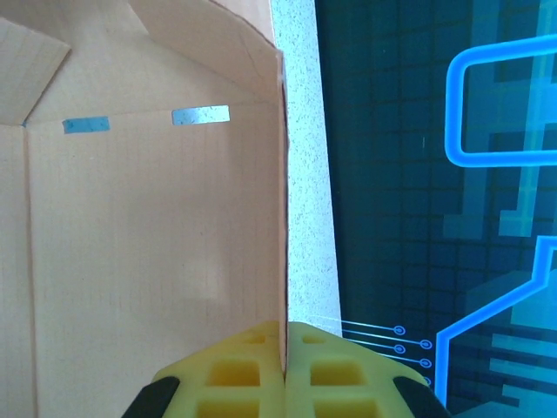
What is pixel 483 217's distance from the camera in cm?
42.4

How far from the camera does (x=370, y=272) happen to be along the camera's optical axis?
51.8cm

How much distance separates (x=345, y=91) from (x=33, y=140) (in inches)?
14.67

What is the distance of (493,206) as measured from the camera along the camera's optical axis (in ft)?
1.364

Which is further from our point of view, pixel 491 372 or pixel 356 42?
pixel 491 372

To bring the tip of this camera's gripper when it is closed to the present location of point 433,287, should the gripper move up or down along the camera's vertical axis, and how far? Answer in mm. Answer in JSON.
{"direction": "down", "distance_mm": 73}

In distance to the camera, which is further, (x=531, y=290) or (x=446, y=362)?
(x=446, y=362)

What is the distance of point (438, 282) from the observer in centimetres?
47.9

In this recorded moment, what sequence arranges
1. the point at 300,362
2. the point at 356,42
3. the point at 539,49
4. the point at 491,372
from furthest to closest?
1. the point at 491,372
2. the point at 356,42
3. the point at 539,49
4. the point at 300,362

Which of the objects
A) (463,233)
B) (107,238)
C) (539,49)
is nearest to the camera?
(107,238)

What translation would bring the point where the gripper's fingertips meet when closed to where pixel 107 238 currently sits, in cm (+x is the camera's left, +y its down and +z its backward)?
(7.6, -2.4, -5.3)

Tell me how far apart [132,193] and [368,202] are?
15.30 inches

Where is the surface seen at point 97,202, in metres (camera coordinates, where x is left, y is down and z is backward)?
(0.078, -0.004, -0.145)

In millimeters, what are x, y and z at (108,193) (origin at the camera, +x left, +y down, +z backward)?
(72, -8, -143)

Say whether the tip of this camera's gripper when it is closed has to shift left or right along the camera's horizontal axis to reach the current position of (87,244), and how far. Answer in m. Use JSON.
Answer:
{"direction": "left", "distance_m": 0.086}

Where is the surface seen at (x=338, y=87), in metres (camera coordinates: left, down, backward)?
(-0.077, -0.162, -0.441)

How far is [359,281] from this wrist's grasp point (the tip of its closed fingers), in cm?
46.1

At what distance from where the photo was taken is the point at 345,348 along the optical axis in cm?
7.4

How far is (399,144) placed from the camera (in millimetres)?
435

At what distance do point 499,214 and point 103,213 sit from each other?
1.443 feet

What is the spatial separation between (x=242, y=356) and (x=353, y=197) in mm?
432

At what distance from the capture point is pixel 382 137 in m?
0.441

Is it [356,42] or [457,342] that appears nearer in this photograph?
[356,42]

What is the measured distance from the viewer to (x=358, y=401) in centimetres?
5.9

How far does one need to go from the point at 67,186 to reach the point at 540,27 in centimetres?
44.1

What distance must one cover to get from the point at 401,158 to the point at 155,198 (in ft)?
1.228

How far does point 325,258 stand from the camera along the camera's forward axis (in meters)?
0.462
